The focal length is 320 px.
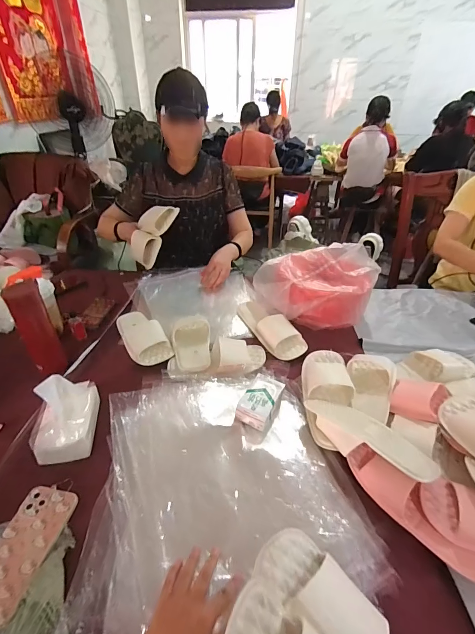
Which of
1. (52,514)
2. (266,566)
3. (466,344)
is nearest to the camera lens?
(266,566)

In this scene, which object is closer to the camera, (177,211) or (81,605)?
(81,605)

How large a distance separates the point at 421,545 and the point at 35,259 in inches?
74.19

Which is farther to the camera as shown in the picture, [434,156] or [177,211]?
[434,156]

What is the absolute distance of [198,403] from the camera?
24.95 inches

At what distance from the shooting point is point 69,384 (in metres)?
0.582

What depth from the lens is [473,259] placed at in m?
1.002

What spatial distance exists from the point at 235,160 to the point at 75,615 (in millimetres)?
2363

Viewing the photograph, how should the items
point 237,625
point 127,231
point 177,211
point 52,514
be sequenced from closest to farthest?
point 237,625 → point 52,514 → point 177,211 → point 127,231

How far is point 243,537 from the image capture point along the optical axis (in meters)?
0.473

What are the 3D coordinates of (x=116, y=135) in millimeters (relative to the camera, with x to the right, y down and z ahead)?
(-898, -1348, 2366)

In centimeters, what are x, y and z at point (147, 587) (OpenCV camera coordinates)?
(-11.8, 35.5, 41.7)

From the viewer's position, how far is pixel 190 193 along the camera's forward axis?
1.150 metres

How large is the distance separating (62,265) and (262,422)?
57.26 inches

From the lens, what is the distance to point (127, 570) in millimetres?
426

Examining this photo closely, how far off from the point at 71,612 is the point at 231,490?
0.805ft

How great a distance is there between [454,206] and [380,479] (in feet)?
3.165

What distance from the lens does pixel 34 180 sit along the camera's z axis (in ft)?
5.415

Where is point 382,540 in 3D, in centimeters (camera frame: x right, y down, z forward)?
(20.9, 32.2, 45.7)

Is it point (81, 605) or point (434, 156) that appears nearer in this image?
point (81, 605)

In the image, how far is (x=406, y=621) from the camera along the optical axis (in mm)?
398

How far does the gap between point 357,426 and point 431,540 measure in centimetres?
18.2

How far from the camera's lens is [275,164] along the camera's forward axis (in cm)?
229.1
